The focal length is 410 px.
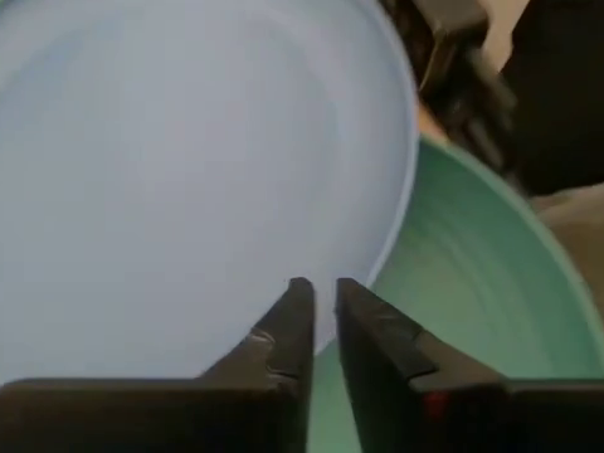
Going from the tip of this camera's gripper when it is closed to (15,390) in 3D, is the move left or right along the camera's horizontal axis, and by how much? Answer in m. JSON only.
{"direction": "left", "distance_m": 0.032}

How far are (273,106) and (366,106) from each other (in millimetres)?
46

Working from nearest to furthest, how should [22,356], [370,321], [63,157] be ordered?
[370,321]
[22,356]
[63,157]

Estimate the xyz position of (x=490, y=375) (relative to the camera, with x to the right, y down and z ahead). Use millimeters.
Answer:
(29, 23, 63)

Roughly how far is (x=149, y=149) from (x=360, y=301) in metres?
0.157

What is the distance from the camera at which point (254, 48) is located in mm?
207

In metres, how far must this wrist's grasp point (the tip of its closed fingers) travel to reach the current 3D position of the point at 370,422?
0.036

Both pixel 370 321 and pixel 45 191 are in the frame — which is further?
pixel 45 191

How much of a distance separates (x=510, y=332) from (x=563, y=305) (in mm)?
25

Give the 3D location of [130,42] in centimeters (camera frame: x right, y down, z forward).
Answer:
(-9.5, -10.1, 22.1)

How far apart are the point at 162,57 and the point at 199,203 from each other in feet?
0.289

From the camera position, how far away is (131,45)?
0.723 ft

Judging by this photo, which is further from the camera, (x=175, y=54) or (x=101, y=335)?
(x=175, y=54)

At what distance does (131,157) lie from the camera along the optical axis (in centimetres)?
20.5

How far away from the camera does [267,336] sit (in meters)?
0.071

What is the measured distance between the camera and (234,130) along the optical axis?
20.1cm

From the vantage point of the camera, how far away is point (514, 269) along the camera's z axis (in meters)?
0.196

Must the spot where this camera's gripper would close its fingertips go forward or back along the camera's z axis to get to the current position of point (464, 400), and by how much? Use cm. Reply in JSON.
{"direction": "back", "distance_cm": 6.4}

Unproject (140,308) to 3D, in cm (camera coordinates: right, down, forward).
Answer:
(-7.3, 3.7, 18.0)

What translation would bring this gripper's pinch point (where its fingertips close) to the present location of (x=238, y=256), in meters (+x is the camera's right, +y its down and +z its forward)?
(-0.035, -0.007, 0.071)

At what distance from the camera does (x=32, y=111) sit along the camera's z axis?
0.715 feet

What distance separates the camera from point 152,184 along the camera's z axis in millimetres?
199

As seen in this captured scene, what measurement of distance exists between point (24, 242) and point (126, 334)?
7.5 centimetres

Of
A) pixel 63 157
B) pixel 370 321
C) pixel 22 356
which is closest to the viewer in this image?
pixel 370 321

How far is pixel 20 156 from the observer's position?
0.693 feet

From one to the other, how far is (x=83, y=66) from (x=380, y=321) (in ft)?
0.740

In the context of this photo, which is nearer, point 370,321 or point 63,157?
point 370,321
